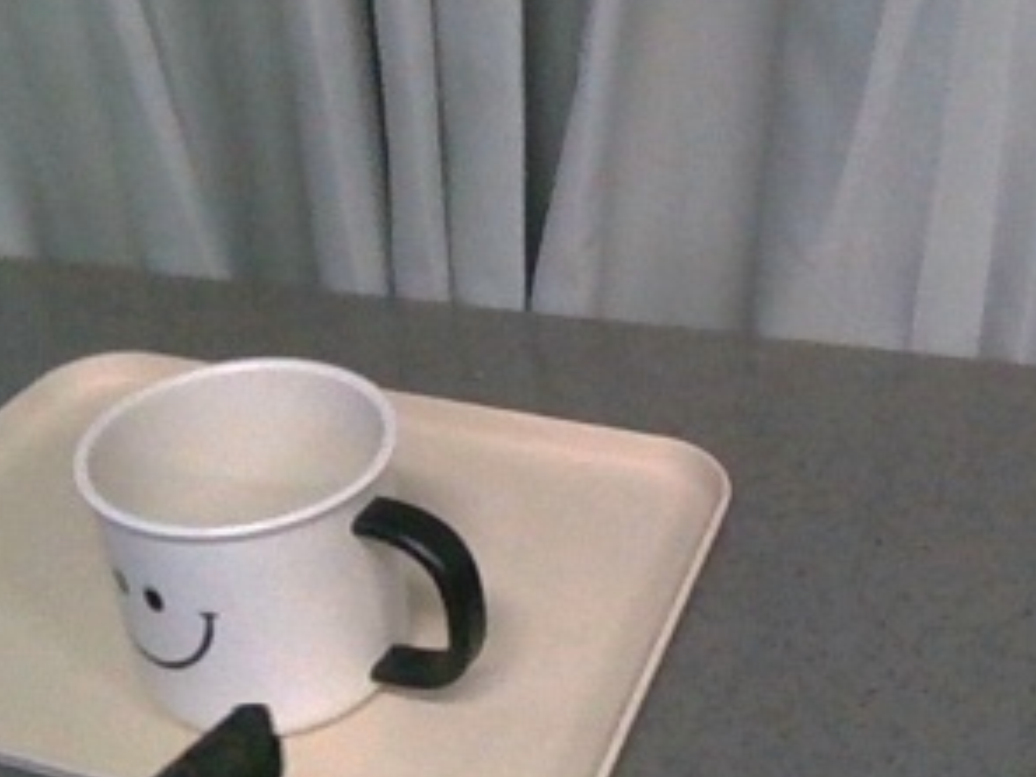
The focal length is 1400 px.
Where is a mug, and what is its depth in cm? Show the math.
Pixel: (232, 477)
Edges: (223, 364), (339, 712)
Apparent size = sqrt((339 - 223)^2 + (712 - 364)^2) = 367 px
Real size ≈ 11.7 cm
Distance from the camera = focal length * real size / apparent size = 1400 * 11.7 / 367 = 44.6 cm
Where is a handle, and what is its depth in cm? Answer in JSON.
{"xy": [404, 526], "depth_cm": 39.8}
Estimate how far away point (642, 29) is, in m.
0.59
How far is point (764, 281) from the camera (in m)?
0.64
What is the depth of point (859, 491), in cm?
54.7
